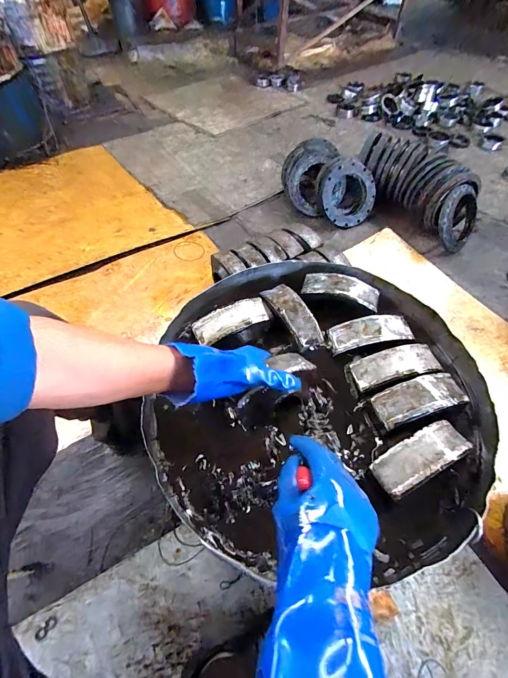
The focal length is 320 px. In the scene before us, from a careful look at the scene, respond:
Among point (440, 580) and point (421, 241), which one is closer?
point (440, 580)

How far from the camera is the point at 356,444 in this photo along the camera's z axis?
54.6 cm

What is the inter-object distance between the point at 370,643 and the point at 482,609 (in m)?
0.699

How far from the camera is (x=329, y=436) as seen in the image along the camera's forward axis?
548 mm

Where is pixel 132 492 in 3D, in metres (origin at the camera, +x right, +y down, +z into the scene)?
(-0.302, 0.380, 0.793)

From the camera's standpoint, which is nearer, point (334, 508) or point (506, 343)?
point (334, 508)

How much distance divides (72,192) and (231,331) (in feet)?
4.631

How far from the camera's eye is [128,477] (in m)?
0.812

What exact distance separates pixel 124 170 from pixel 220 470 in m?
1.665

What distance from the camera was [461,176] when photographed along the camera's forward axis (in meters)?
1.199

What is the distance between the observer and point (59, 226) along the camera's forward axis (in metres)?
1.397

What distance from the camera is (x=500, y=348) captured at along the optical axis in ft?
3.501

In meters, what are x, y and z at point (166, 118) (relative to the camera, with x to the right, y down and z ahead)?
(-0.517, -1.306, 1.894)

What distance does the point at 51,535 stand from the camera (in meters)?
0.739

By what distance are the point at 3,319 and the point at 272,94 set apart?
7.998ft

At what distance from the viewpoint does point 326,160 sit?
4.364ft

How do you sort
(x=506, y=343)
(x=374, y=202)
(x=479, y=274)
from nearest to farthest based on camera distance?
(x=506, y=343)
(x=479, y=274)
(x=374, y=202)

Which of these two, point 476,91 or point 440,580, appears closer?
point 440,580

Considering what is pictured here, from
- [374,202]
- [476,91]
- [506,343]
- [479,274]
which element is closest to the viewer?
[506,343]

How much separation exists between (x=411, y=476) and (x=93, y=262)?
1268mm

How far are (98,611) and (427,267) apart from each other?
1457 mm

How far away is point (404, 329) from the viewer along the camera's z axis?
0.618m

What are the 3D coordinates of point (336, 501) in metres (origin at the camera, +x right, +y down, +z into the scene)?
(0.074, 0.148, 0.290)
